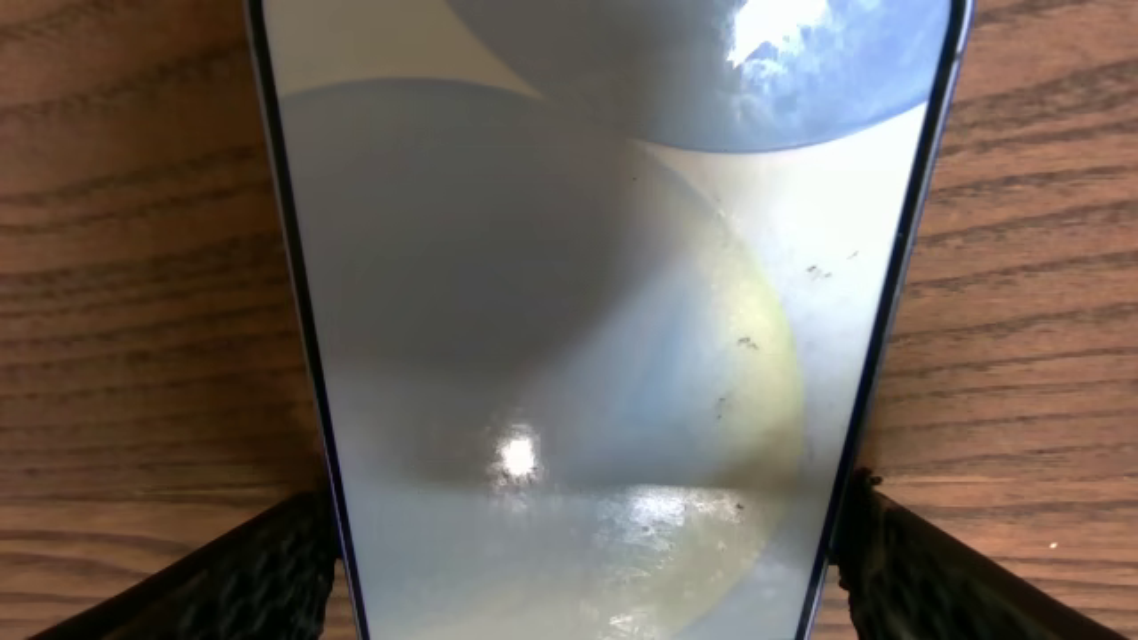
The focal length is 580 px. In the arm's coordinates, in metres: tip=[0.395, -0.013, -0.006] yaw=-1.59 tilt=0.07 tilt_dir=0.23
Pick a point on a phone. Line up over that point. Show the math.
Phone: pixel (601, 184)
Going straight down, the gripper lands at: (565, 525)
Gap right in the image ≈ 0.004 m
Gap up in the image ≈ 0.057 m
Image right, in the arm's axes = (cos(yaw), sin(yaw)) = (cos(-1.59), sin(-1.59)) = (-0.019, -1.000)
Image up, in the arm's axes = (-sin(yaw), cos(yaw)) = (1.000, -0.019)
Move = gap right × image right + gap up × image up = 0.004 × (-0.019, -1.000) + 0.057 × (1.000, -0.019) = (0.057, -0.005) m
Goal = tip + move = (0.395, -0.013) + (0.057, -0.005) = (0.452, -0.018) m
Distance to move = √(0.057² + (-0.005)²) = 0.057 m
Already lined up (within 0.02 m)? 0.057 ≥ 0.02, so no
